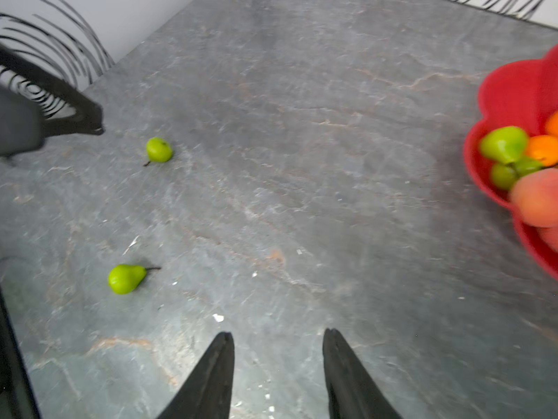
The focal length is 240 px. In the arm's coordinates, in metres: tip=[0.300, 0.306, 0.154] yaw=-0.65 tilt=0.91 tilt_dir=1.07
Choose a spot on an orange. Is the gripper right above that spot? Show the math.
Orange: pixel (546, 149)
Where the gripper would land: (304, 330)
Gap right in the picture ≈ 0.233 m
Gap up in the picture ≈ 0.141 m
Picture right, in the arm's axes = (cos(yaw), sin(yaw)) = (cos(-0.65), sin(-0.65)) = (0.796, -0.605)
Picture up, in the arm's axes = (-sin(yaw), cos(yaw)) = (0.605, 0.796)
Move = gap right * picture right + gap up * picture up = 0.233 * (0.796, -0.605) + 0.141 * (0.605, 0.796) = (0.271, -0.029) m
Goal = tip + move = (0.300, 0.306) + (0.271, -0.029) = (0.571, 0.277) m
Distance to move = sqrt(0.271^2 + (-0.029)^2) = 0.273 m
Lined up (within 0.02 m)? 0.273 >= 0.02, so no
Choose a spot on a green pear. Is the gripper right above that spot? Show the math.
Green pear: pixel (125, 277)
Where the gripper would land: (304, 330)
Gap right in the picture ≈ -0.186 m
Gap up in the picture ≈ 0.050 m
Picture right, in the arm's axes = (cos(yaw), sin(yaw)) = (cos(-0.65), sin(-0.65)) = (0.796, -0.605)
Picture up, in the arm's axes = (-sin(yaw), cos(yaw)) = (0.605, 0.796)
Move = gap right * picture right + gap up * picture up = -0.186 * (0.796, -0.605) + 0.050 * (0.605, 0.796) = (-0.118, 0.152) m
Goal = tip + move = (0.300, 0.306) + (-0.118, 0.152) = (0.182, 0.458) m
Distance to move = sqrt((-0.118)^2 + 0.152^2) = 0.192 m
Lined up (within 0.02 m)? 0.192 >= 0.02, so no
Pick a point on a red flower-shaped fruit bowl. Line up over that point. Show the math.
Red flower-shaped fruit bowl: pixel (527, 89)
Where the gripper would land: (304, 330)
Gap right in the picture ≈ 0.240 m
Gap up in the picture ≈ 0.205 m
Picture right, in the arm's axes = (cos(yaw), sin(yaw)) = (cos(-0.65), sin(-0.65)) = (0.796, -0.605)
Picture up, in the arm's axes = (-sin(yaw), cos(yaw)) = (0.605, 0.796)
Move = gap right * picture right + gap up * picture up = 0.240 * (0.796, -0.605) + 0.205 * (0.605, 0.796) = (0.315, 0.018) m
Goal = tip + move = (0.300, 0.306) + (0.315, 0.018) = (0.615, 0.324) m
Distance to move = sqrt(0.315^2 + 0.018^2) = 0.316 m
Already lined up (within 0.02 m)? 0.316 >= 0.02, so no
